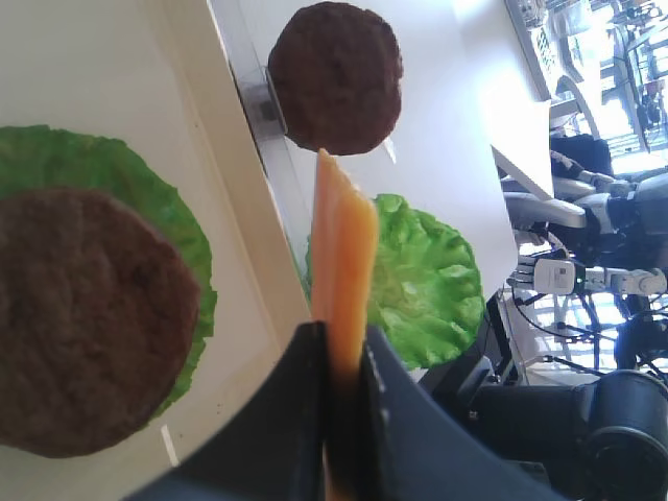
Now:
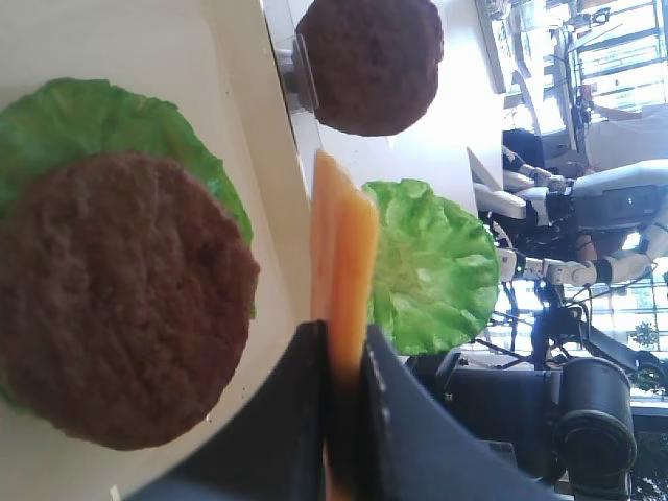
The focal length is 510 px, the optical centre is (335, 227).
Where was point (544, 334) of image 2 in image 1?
[629, 350]
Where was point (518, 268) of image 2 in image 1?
[578, 280]
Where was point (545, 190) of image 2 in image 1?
[606, 196]
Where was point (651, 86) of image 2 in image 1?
out of view
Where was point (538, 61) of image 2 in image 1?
[591, 63]
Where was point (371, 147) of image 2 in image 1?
[369, 165]
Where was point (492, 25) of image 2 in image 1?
[529, 33]
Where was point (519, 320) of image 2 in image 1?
[601, 336]
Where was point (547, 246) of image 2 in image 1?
[612, 255]
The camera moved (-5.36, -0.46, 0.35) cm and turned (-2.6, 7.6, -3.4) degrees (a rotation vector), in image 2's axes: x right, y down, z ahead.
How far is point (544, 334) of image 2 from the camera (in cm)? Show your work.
Match in image 1: (629, 350)
Lens distortion: small
Without the rotation = (629, 350) rotated by (2.6, -7.6, 3.4) degrees = (536, 333)
Shift in x = 536 - 544 = -8 px, too small to triangulate
Depth by eye ≈ 339.2 cm
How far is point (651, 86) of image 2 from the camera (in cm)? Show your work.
Match in image 1: out of view, so can't triangulate
Depth by eye ≈ 298.2 cm
